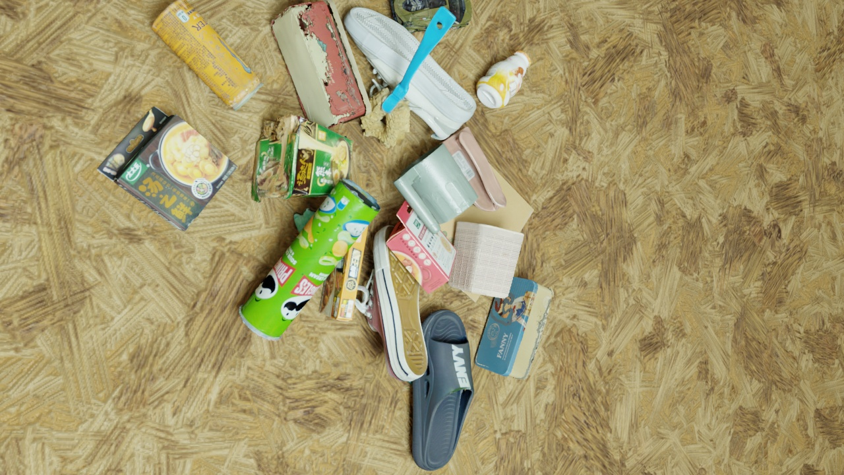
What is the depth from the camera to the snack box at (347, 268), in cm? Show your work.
Opposite edges: (367, 226), (349, 320)
True size across the view ≈ 14.1 cm
Size in the image = √((367 − 349)² + (320 − 226)²) = 96 px
Focal length ≈ 610 px
Distance = focal length × true size / size in the image = 610 × 14.1 / 96 = 89.6 cm
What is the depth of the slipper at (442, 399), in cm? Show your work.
Opposite edges: (445, 309), (440, 468)
True size across the view ≈ 25.7 cm
Size in the image = √((445 − 440)² + (468 − 309)²) = 159 px
Distance = focal length × true size / size in the image = 610 × 25.7 / 159 = 98.6 cm
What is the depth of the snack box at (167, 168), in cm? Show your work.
Opposite edges: (127, 133), (208, 202)
True size across the view ≈ 13.8 cm
Size in the image = √((208 − 127)² + (202 − 133)²) = 106 px
Distance = focal length × true size / size in the image = 610 × 13.8 / 106 = 79.4 cm
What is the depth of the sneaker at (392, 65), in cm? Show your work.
Opposite edges: (353, 7), (458, 129)
True size across the view ≈ 25.0 cm
Size in the image = √((458 − 353)² + (129 − 7)²) = 161 px
Distance = focal length × true size / size in the image = 610 × 25.0 / 161 = 94.7 cm
